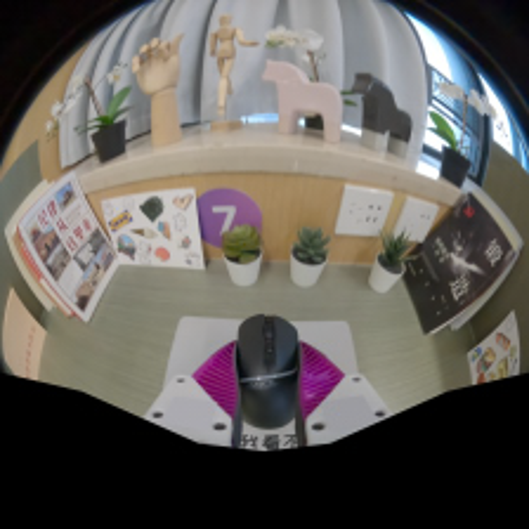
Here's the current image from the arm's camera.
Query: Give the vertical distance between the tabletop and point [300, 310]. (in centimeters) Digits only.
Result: 0.0
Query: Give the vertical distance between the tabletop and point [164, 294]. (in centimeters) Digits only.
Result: 0.0
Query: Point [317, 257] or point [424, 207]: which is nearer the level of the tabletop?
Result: point [317, 257]
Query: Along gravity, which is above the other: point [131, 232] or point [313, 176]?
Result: point [313, 176]
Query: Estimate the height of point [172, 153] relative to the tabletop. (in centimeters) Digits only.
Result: 20.4
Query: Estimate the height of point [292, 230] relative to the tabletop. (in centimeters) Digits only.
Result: 7.2
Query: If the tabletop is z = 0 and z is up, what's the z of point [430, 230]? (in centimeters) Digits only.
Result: 10.5
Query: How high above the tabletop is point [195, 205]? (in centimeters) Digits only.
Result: 11.9
